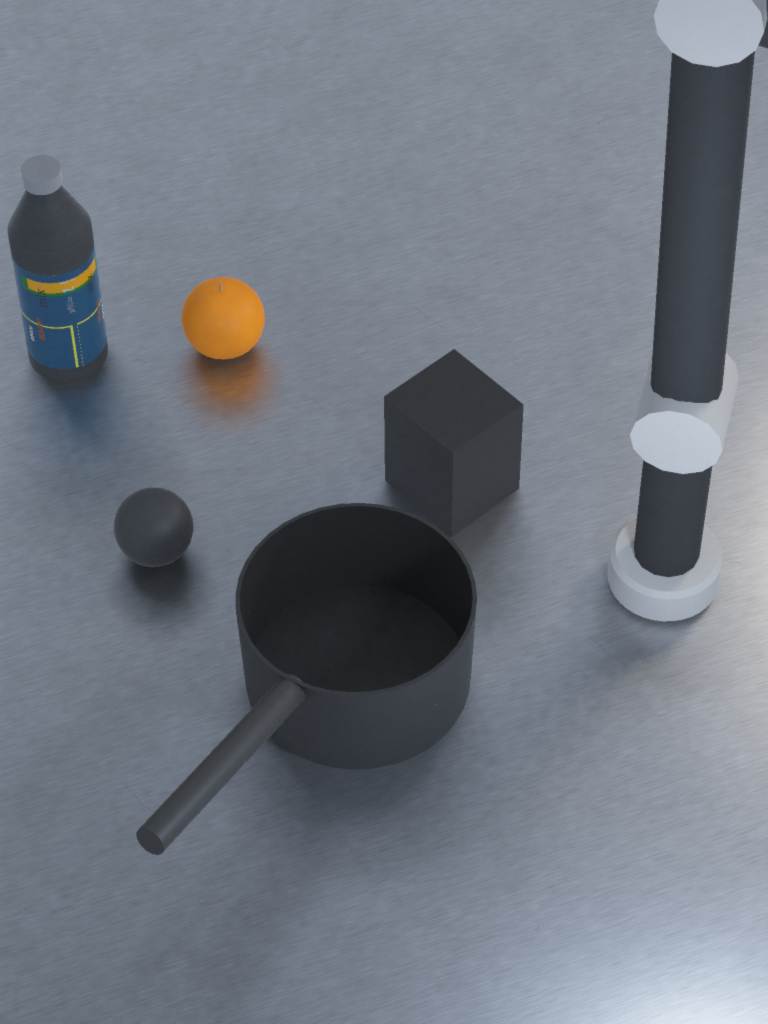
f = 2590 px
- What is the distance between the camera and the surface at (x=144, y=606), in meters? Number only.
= 1.93
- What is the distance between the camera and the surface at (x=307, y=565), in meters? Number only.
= 1.91
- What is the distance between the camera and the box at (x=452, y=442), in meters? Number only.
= 1.90
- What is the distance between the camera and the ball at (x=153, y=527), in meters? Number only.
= 1.91
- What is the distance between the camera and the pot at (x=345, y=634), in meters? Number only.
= 1.91
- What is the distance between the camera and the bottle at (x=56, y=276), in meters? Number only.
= 1.98
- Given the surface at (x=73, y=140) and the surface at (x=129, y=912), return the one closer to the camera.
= surface at (x=129, y=912)
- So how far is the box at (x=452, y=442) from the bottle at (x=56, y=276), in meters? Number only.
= 0.34
